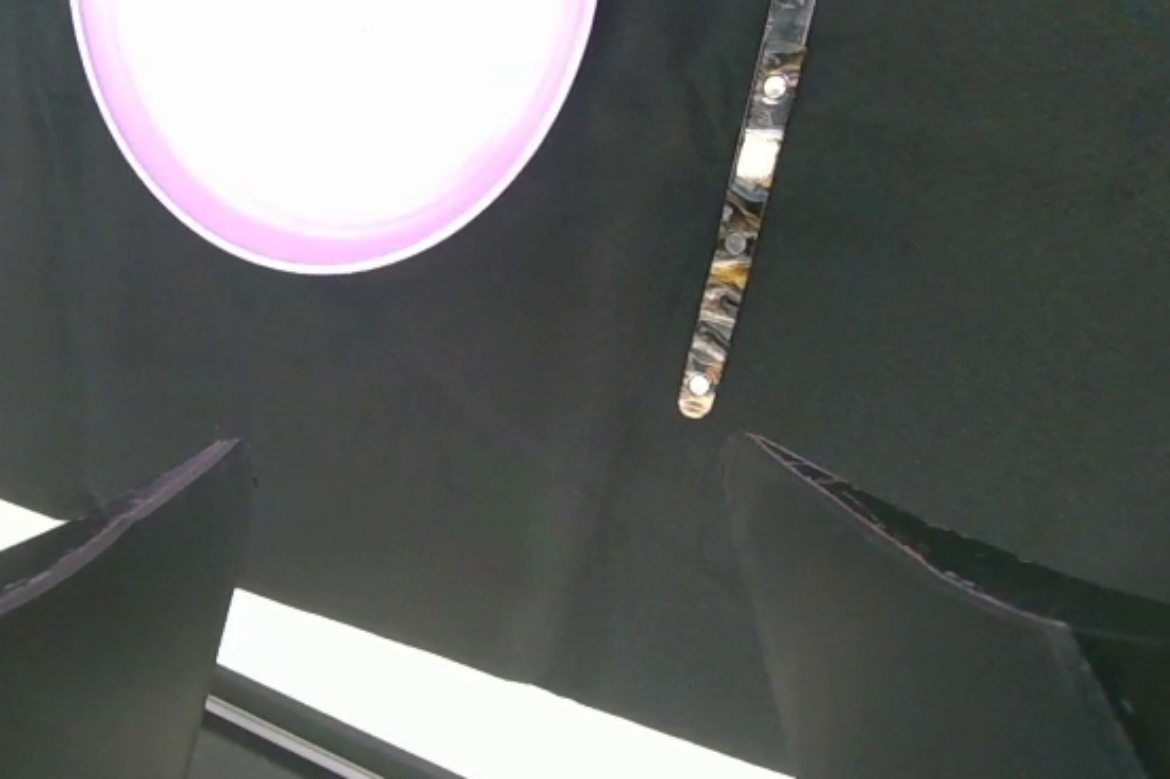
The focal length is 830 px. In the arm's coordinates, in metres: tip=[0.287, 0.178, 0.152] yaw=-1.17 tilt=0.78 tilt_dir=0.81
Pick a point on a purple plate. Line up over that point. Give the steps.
Purple plate: at (332, 32)
Going straight down, the gripper lands at: (648, 342)
Gap right in the picture ≈ -0.116 m
Gap up in the picture ≈ 0.109 m
Picture right, in the arm's axes = (cos(yaw), sin(yaw)) = (cos(-1.17), sin(-1.17)) = (0.390, -0.921)
Picture up, in the arm's axes = (-sin(yaw), cos(yaw)) = (0.921, 0.390)
Move = gap right * picture right + gap up * picture up = -0.116 * (0.390, -0.921) + 0.109 * (0.921, 0.390) = (0.055, 0.149) m
Goal = tip + move = (0.287, 0.178) + (0.055, 0.149) = (0.342, 0.327) m
Length of the move = sqrt(0.055^2 + 0.149^2) = 0.159 m
Lined up already (within 0.02 m)? 0.159 >= 0.02, so no
